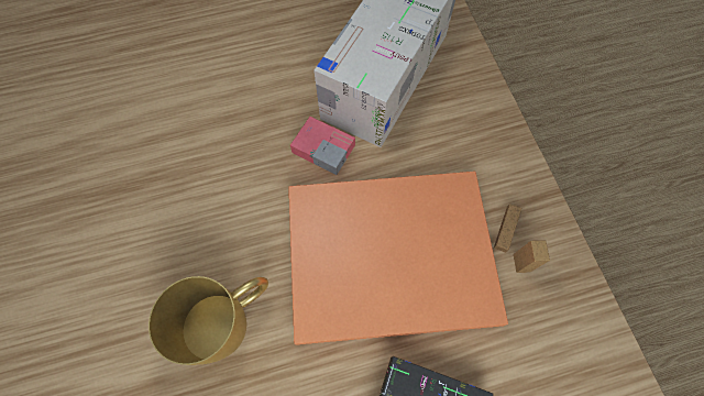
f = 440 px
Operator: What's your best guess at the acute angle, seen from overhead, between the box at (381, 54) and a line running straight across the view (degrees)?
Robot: about 62°
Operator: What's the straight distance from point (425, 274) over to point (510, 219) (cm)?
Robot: about 14.3 centimetres
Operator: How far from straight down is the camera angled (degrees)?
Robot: about 22°
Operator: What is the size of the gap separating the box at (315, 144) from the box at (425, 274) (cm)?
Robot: about 2.1 centimetres
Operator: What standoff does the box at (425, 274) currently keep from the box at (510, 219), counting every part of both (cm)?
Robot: about 0.9 centimetres
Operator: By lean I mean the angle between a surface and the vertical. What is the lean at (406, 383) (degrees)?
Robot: about 90°
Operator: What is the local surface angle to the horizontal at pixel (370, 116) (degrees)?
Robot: about 90°
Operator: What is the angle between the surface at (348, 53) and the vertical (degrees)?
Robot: about 90°
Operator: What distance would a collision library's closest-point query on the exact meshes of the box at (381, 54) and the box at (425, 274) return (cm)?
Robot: about 6.0 centimetres
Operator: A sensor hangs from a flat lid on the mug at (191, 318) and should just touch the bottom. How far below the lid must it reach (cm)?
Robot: about 8.3 centimetres
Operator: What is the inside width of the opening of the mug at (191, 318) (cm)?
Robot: about 9.0 centimetres
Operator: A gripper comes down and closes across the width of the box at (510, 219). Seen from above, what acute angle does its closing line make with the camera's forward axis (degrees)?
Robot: about 66°
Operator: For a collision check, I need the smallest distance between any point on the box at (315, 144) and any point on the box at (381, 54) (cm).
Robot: about 1.4 centimetres
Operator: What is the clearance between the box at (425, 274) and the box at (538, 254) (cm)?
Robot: about 3.2 centimetres
